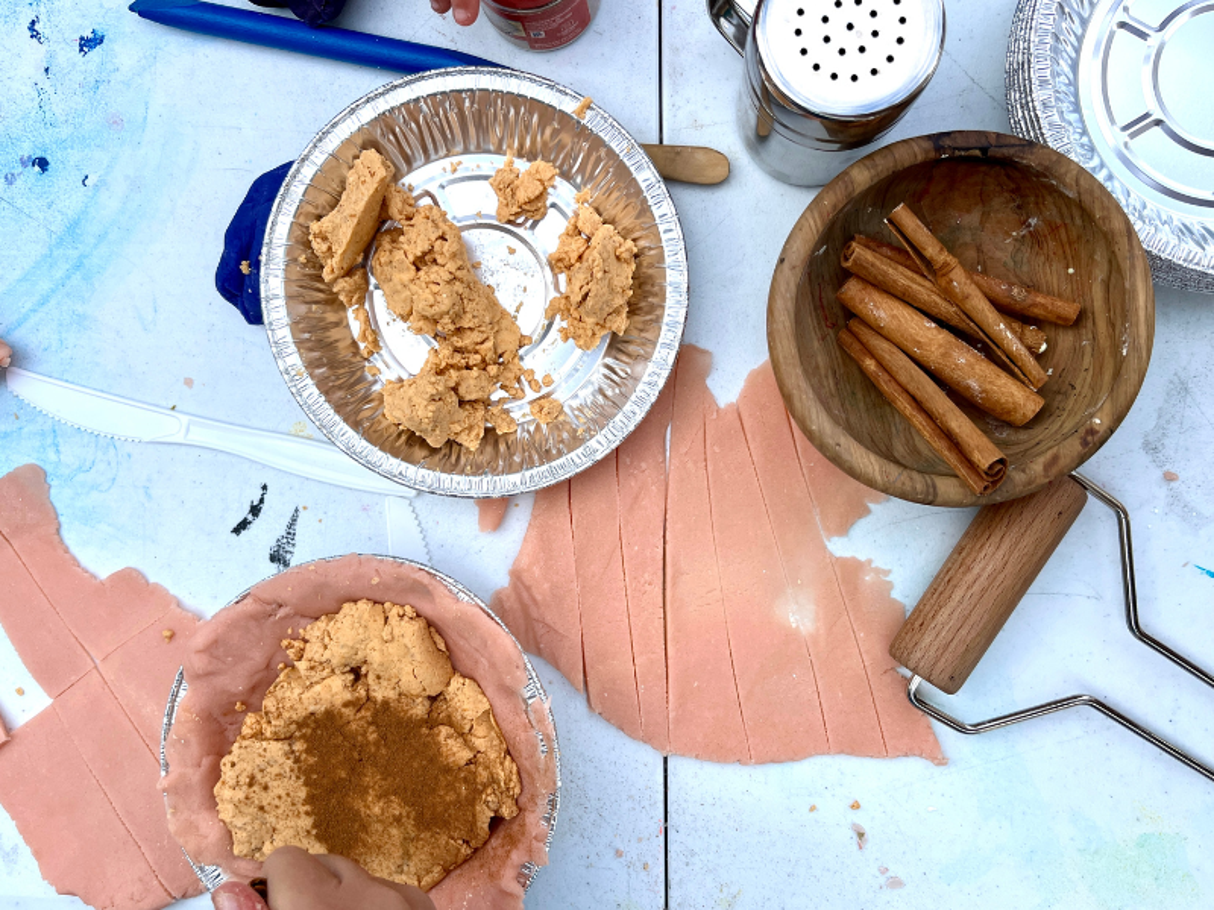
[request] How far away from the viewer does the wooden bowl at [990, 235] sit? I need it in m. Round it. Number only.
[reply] 0.38
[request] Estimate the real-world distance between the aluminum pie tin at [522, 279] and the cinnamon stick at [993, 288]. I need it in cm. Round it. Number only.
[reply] 18
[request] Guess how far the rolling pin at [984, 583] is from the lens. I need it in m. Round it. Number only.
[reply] 0.40
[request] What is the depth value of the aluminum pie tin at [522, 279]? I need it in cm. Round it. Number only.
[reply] 42
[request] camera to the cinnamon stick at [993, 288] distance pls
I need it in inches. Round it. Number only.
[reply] 15
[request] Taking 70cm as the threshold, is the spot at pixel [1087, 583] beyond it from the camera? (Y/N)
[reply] N
